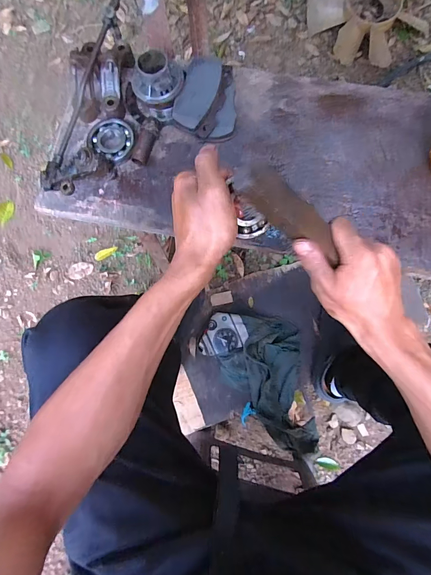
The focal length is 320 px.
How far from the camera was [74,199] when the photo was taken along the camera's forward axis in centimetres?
47.9

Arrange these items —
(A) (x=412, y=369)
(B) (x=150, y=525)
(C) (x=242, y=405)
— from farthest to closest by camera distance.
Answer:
1. (C) (x=242, y=405)
2. (B) (x=150, y=525)
3. (A) (x=412, y=369)

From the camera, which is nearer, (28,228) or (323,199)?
(323,199)

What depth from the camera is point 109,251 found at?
0.89 meters

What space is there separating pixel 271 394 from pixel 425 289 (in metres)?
0.48

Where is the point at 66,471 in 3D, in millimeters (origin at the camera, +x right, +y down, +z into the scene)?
(-124, 152, 268)

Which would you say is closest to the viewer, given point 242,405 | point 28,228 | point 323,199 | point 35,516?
point 35,516

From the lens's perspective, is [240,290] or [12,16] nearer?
[240,290]

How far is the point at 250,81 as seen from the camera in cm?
50.5

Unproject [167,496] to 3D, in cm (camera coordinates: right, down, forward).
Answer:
(-5.4, 23.8, 36.7)

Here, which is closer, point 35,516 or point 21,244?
point 35,516

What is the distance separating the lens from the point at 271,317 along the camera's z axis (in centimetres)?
84.0

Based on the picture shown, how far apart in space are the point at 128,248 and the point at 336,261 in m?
0.68

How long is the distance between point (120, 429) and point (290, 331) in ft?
1.97

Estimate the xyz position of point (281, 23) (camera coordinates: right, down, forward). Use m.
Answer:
(0.198, -0.787, 0.965)

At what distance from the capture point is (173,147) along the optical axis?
491 millimetres

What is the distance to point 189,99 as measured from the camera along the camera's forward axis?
0.47m

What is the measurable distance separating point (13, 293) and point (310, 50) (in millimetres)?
1101

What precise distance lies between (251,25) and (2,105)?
78.2cm

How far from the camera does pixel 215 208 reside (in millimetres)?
276

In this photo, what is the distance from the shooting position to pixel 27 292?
2.867ft

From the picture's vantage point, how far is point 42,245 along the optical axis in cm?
89.1

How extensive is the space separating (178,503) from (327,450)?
0.54m
